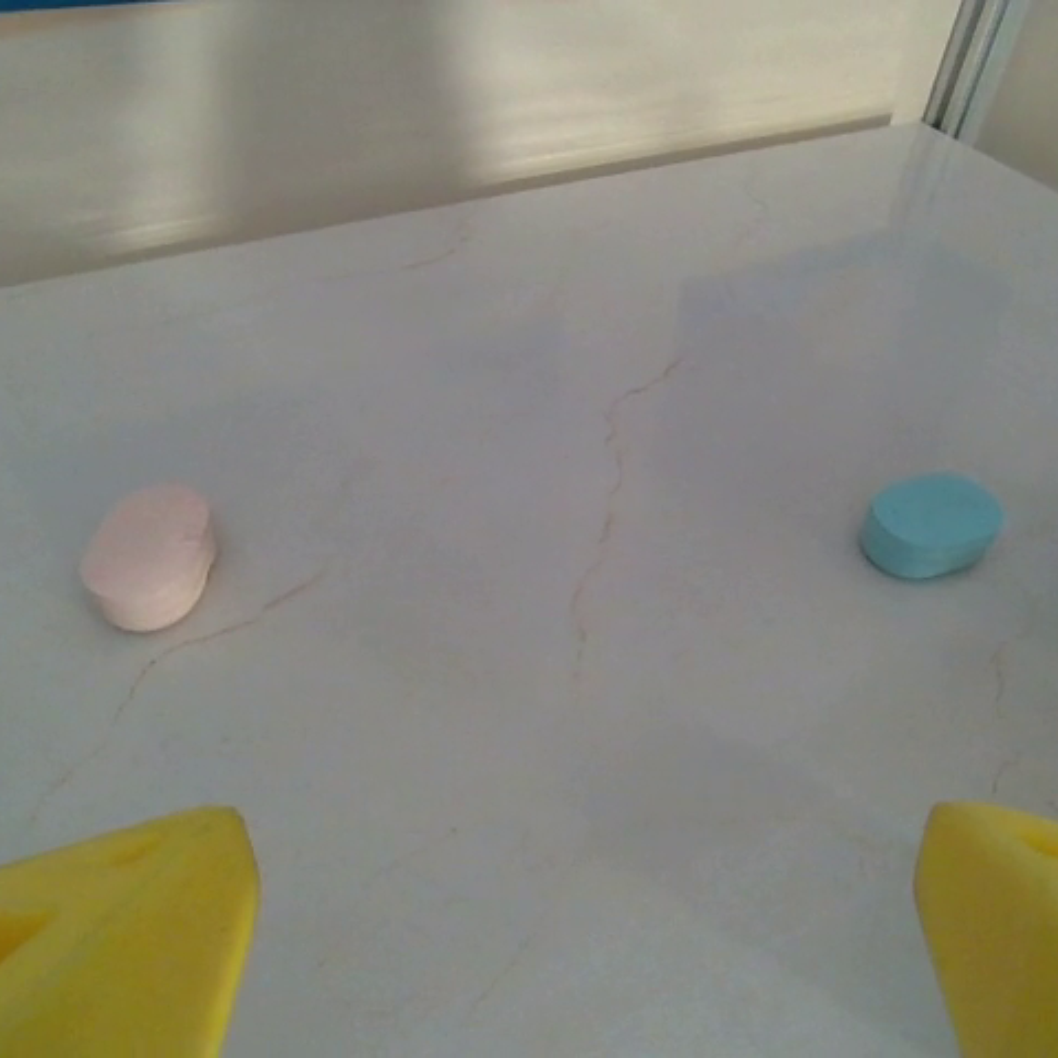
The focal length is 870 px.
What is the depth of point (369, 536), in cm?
36.4
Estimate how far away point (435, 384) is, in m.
0.440
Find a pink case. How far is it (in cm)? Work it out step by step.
Location: (148, 558)
Opposite edges: (120, 629), (178, 486)
Apparent size = sqrt((178 - 120)^2 + (629 - 486)^2) = 154 px
Real size ≈ 5.9 cm
Distance = focal length * real size / apparent size = 870 * 5.9 / 154 = 33.3 cm
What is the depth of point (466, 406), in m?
0.429
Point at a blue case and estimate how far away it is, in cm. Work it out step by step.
Location: (929, 527)
Opposite edges: (860, 543), (1001, 508)
Apparent size = sqrt((1001 - 860)^2 + (543 - 508)^2) = 145 px
Real size ≈ 6.1 cm
Distance = focal length * real size / apparent size = 870 * 6.1 / 145 = 36.6 cm
